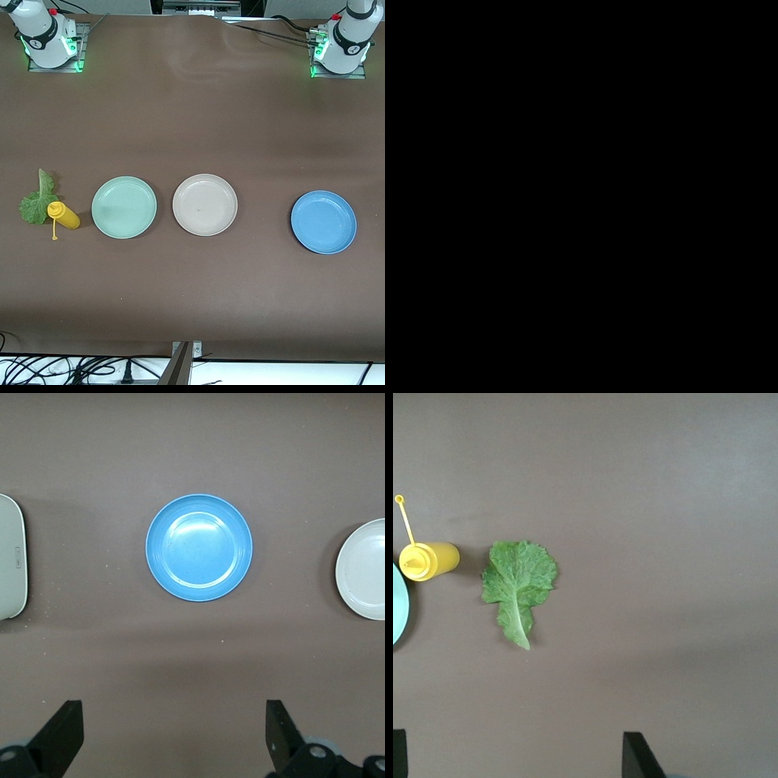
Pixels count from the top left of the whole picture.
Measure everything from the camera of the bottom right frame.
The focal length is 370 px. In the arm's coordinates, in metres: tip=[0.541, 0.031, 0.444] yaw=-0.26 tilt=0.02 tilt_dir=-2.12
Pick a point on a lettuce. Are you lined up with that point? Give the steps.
Lettuce: pixel (519, 582)
Spot straight below the gripper: (534, 606)
Gap right in the image ≈ -0.021 m
Gap up in the image ≈ 0.042 m
Image right, in the arm's axes = (cos(yaw), sin(yaw)) = (cos(-0.26), sin(-0.26)) = (0.966, -0.257)
Image up, in the arm's axes = (-sin(yaw), cos(yaw)) = (0.257, 0.966)
Move = gap right × image right + gap up × image up = -0.021 × (0.966, -0.257) + 0.042 × (0.257, 0.966) = (-0.009, 0.046) m
Goal = tip + move = (0.541, 0.031) + (-0.009, 0.046) = (0.532, 0.077) m
Distance to move = √((-0.009)² + 0.046²) = 0.047 m
Lined up (within 0.02 m)? 0.047 ≥ 0.02, so no
